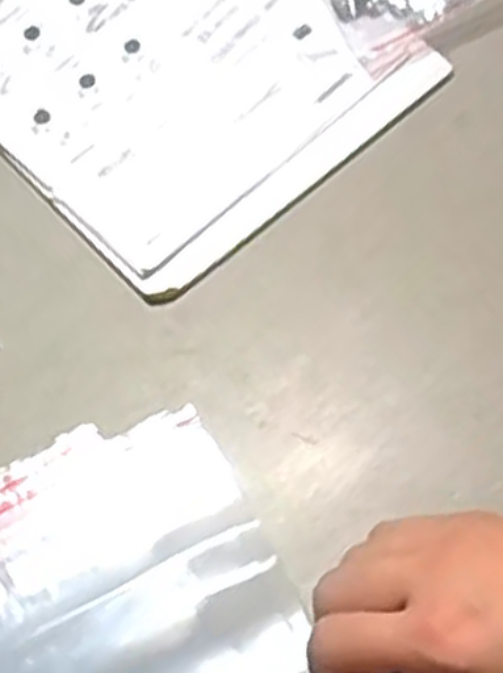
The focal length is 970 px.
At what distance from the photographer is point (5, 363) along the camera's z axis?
51.8 centimetres

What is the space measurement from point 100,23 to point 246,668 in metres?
0.385

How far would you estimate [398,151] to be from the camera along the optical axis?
578 mm

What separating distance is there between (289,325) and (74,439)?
0.130 meters

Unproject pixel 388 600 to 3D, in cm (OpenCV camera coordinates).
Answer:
(5.0, 9.6, 34.6)

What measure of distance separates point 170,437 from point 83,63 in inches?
9.32

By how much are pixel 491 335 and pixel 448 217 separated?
7.5 centimetres

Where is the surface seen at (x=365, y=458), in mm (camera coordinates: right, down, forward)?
(59, 63, 496)

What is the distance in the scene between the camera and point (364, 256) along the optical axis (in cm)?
54.9

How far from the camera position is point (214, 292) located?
0.535m

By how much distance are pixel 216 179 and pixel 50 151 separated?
0.308ft

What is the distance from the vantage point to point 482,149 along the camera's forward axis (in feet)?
1.903

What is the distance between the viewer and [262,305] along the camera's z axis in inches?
21.08

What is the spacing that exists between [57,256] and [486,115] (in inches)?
10.20

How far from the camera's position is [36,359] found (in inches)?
20.43

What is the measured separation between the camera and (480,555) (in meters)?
0.342

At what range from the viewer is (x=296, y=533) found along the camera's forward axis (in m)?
0.470

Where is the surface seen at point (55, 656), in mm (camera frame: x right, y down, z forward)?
(-91, 148, 440)
